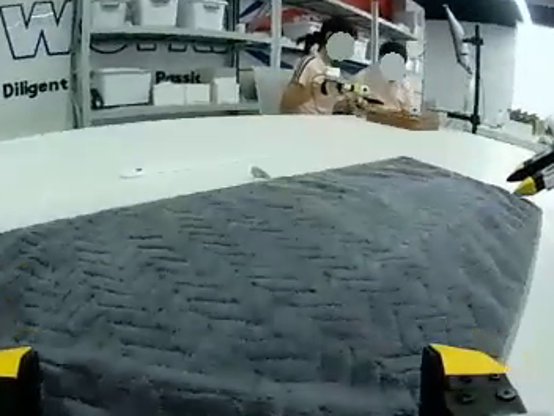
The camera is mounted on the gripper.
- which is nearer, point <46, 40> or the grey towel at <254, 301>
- The grey towel at <254, 301>
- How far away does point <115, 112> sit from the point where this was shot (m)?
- 1.970m
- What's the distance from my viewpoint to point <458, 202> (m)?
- 0.413m
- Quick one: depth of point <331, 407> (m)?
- 0.127m
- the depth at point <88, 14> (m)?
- 1.508m
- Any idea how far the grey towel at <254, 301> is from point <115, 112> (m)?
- 2.176m
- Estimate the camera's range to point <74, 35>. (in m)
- 1.934m
